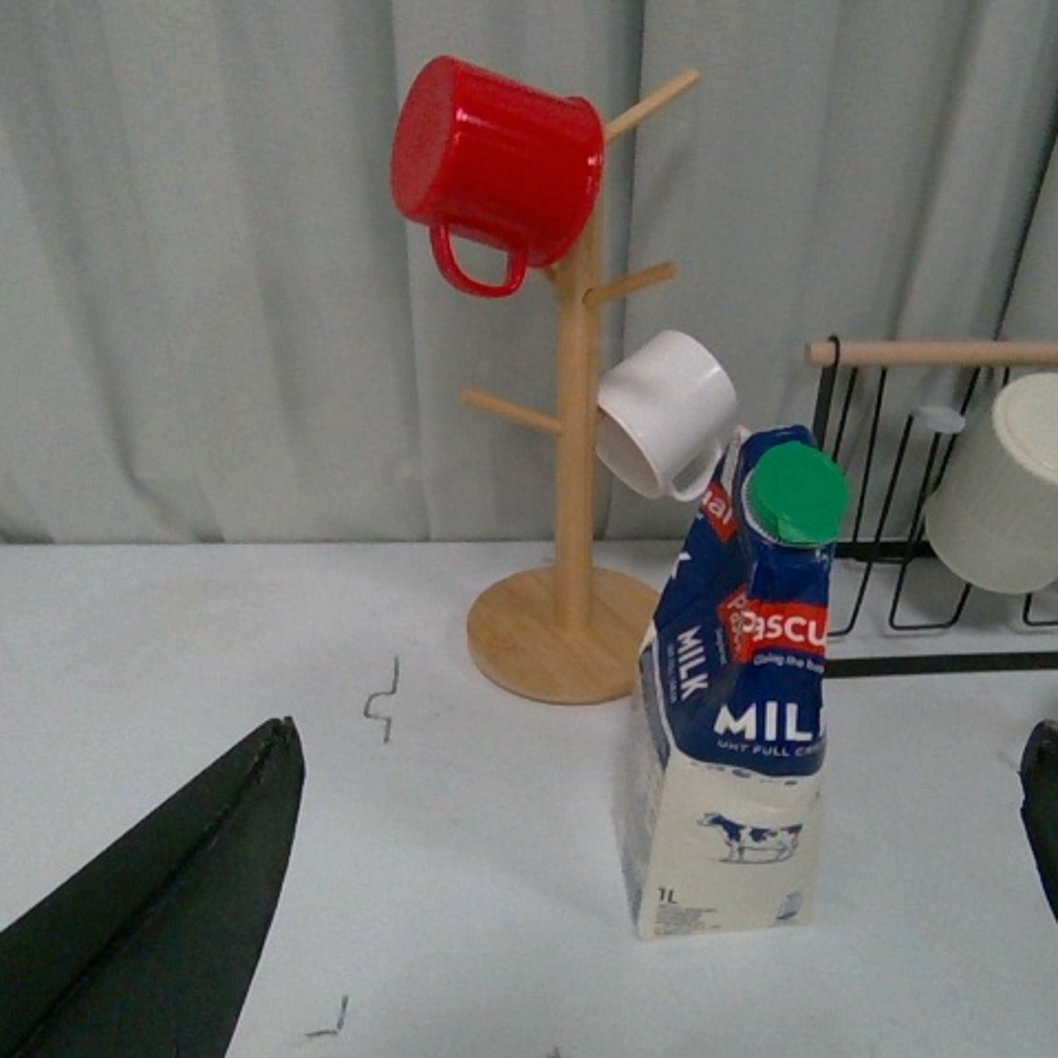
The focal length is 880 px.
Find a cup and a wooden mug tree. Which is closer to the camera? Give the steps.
Cup: at (499, 159), depth ≈ 35.2 cm
Wooden mug tree: at (552, 629), depth ≈ 52.8 cm
Comparison: 35.2 < 52.8
Closer to the camera: cup
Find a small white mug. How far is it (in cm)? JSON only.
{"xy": [1041, 468], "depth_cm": 41.8}
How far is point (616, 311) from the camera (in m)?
0.520
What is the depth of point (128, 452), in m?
0.576
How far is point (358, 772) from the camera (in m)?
0.446
